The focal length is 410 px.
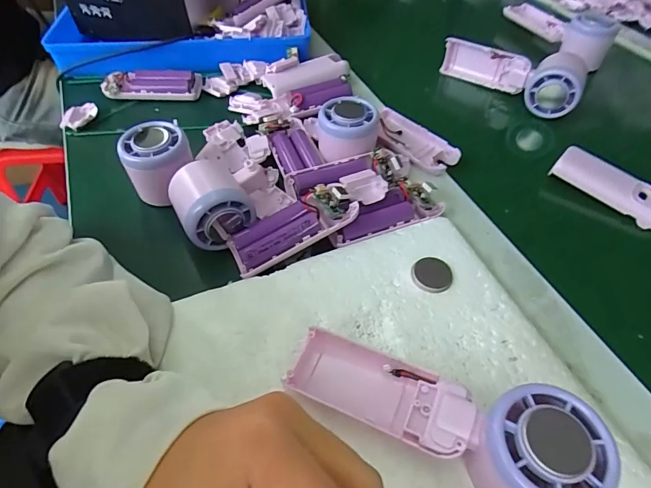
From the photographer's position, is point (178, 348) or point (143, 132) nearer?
point (178, 348)

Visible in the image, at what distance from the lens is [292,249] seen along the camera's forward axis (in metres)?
0.315

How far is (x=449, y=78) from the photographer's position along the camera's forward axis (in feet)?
1.745

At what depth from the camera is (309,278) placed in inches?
12.34

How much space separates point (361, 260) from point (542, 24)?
486mm

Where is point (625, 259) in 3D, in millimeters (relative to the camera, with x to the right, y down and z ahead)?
(284, 15, 388)

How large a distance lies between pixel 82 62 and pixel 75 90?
36 millimetres

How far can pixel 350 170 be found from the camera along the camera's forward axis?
0.359 m

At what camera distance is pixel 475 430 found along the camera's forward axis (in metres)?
0.211

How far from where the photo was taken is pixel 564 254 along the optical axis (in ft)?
1.286

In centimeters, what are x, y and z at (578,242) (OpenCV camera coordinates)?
(23.9, -0.1, 38.7)

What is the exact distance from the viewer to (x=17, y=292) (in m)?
0.241

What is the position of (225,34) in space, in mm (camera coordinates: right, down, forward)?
(-119, -248, 486)

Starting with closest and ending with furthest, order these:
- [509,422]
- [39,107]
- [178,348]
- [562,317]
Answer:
1. [509,422]
2. [178,348]
3. [562,317]
4. [39,107]

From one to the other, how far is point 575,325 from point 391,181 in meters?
0.184

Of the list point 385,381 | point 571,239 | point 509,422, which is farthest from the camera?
point 571,239

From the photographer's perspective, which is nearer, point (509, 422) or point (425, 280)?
point (509, 422)

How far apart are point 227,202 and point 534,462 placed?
24.5 centimetres

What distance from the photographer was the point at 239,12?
1.657 ft

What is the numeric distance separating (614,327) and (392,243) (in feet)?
0.847

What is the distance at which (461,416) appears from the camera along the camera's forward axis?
0.216m

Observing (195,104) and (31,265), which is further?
(195,104)

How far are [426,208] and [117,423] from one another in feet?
0.887
